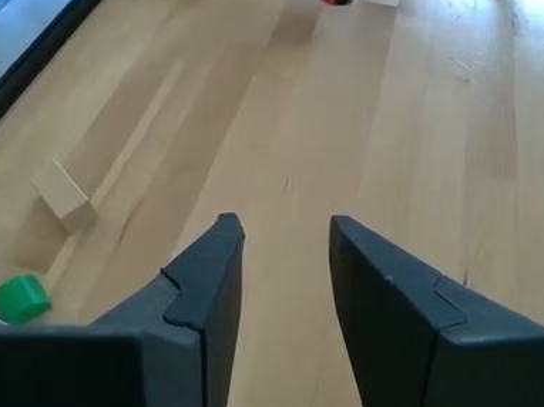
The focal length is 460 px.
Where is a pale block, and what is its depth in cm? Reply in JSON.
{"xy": [59, 191], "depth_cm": 40.3}
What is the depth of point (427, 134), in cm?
47.2
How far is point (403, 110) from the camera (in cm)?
49.4
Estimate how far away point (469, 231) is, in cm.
40.3
